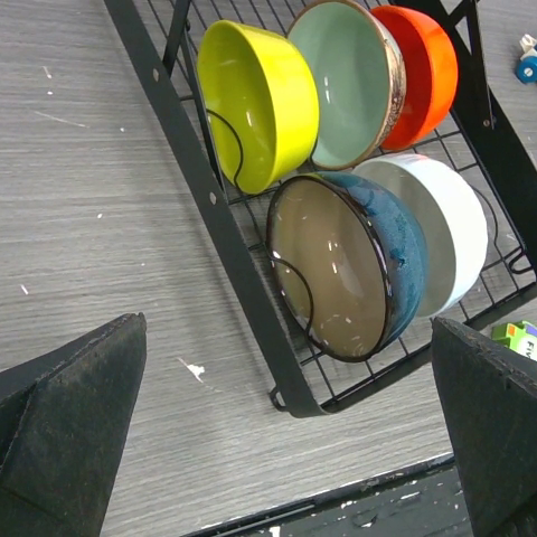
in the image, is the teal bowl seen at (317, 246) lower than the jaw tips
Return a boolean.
False.

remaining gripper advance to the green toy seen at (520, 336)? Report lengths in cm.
14.7 cm.

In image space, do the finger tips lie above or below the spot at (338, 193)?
Below.

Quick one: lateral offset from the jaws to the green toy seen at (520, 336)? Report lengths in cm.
Right 20.2 cm.

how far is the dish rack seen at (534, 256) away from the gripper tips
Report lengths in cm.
36.0 cm.

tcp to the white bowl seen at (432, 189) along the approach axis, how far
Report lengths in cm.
14.3 cm.

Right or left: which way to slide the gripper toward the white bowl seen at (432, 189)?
Right.

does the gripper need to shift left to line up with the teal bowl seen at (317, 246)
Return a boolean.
False

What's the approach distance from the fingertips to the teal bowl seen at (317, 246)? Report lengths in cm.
15.4 cm.

